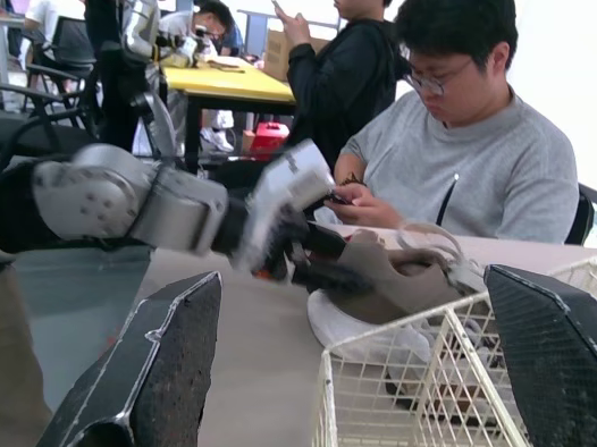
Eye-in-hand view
Estimate the true distance between pixel [419, 184] and pixel [405, 166]. (in inches) Roughly is fine. 2 inches
Say how far pixel [459, 25] is from pixel [396, 30]. (in inches) Roughly is fine. 4 inches
Check which of pixel [396, 30] and pixel [39, 168] is farther from the camera. pixel [396, 30]
How far does pixel [250, 214] lie from the point of view of this shot in inches? Roughly is fine. 14 inches
How much distance separates the camera from pixel [419, 184] in inches? Roughly is fine. 36 inches
I want the depth gap: how far behind pixel [459, 25] is pixel [405, 166] in inches? Roughly is fine. 8 inches
